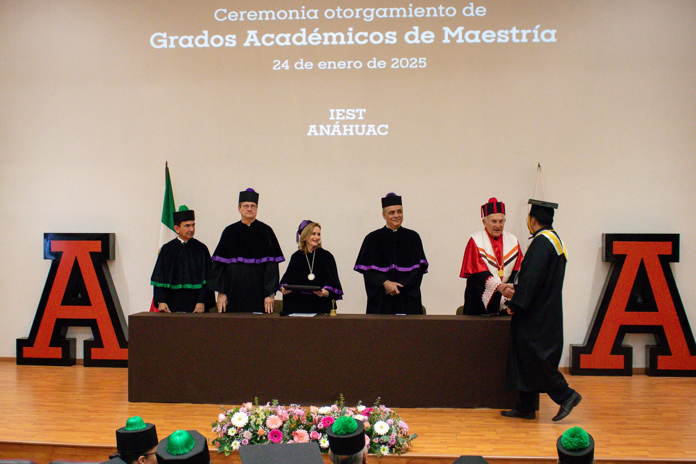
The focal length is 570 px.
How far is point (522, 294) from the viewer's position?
12.6ft

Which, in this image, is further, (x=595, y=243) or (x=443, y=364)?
(x=595, y=243)

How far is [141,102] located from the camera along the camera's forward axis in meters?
5.98

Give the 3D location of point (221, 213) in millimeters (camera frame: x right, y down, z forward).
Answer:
(-1308, -187, 5945)

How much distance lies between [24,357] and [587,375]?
18.6 ft

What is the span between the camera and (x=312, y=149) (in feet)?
19.2

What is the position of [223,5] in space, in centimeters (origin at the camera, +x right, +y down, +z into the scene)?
(-127, -232, 587)

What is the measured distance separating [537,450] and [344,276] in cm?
286

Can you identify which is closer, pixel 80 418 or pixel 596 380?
pixel 80 418

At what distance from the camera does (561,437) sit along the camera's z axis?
1609mm

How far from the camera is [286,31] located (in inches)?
230

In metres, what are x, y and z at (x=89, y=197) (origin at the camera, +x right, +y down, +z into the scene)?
(-2.73, -0.36, 6.07)

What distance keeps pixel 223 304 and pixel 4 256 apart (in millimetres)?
2957

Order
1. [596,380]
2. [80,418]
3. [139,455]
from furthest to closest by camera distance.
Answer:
1. [596,380]
2. [80,418]
3. [139,455]

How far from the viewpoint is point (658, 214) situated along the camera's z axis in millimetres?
5637

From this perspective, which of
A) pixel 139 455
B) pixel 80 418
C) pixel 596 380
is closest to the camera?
pixel 139 455

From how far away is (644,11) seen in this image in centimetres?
564

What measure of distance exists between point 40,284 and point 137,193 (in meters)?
1.45

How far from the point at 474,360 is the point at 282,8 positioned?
3945 mm

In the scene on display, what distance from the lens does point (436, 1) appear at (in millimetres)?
5719

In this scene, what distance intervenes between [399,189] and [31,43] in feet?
13.8

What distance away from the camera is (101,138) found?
6.03 meters
